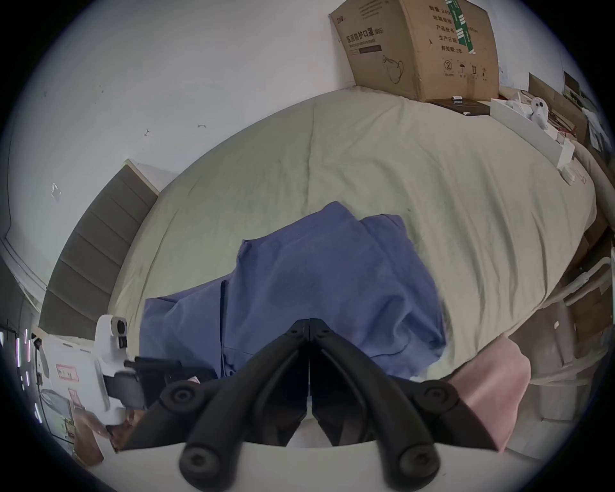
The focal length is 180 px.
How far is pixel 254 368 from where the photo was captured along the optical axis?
2.34 inches

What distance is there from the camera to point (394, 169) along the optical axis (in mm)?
254

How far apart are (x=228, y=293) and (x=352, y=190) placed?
23.1 cm

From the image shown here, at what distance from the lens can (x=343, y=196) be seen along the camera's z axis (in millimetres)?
258

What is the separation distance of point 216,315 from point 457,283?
289mm

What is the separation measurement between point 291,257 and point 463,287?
192 mm

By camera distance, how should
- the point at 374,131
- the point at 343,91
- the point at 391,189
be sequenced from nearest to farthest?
the point at 391,189 < the point at 374,131 < the point at 343,91

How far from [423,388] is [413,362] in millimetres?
109

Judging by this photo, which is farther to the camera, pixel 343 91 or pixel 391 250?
pixel 343 91

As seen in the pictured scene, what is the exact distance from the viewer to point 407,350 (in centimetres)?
13.1

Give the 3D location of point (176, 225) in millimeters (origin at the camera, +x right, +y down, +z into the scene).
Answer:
(-386, -61, 449)

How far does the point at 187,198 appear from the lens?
54.3 centimetres

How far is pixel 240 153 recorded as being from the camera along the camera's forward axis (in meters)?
0.571

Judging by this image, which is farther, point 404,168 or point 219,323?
point 404,168

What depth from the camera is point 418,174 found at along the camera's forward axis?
0.231m

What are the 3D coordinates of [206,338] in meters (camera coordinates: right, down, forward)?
(-0.138, 0.126, 0.203)

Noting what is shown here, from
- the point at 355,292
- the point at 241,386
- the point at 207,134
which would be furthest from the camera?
the point at 207,134

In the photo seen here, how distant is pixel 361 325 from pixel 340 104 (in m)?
0.721

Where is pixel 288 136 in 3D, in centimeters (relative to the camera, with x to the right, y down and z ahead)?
(-5.8, -33.3, 48.8)

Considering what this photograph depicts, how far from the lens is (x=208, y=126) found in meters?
0.816

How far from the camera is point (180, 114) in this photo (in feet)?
2.300

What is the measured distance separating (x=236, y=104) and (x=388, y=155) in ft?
3.166
